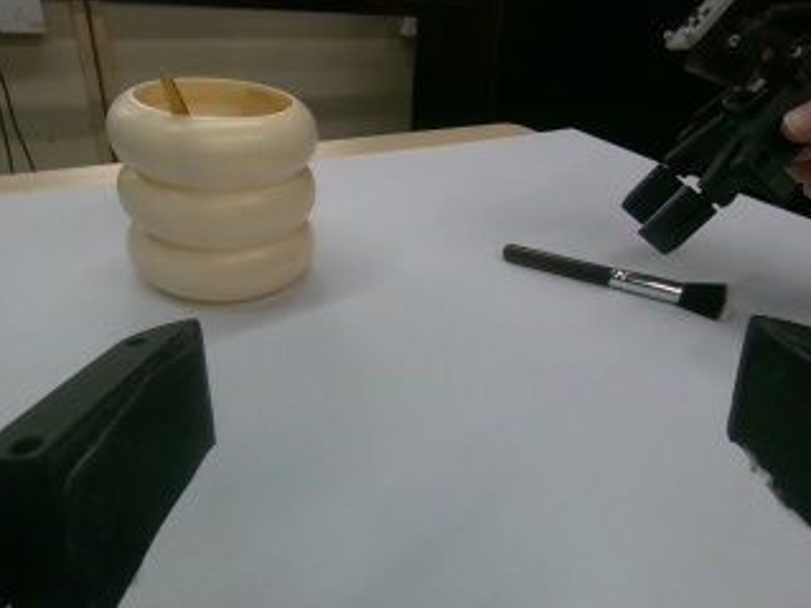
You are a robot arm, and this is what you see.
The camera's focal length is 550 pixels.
Of left or right, which half of the picture lacks the cream holder near (217, 186)? Answer: right
Would a gripper entering from the left border of the photo reach the cream holder near (217, 186) sooner than one entering from the right border? Answer: yes
If the centre marker had to be moved to sit on the black makeup brush near (697, 296), should the marker go right or left? Answer: right
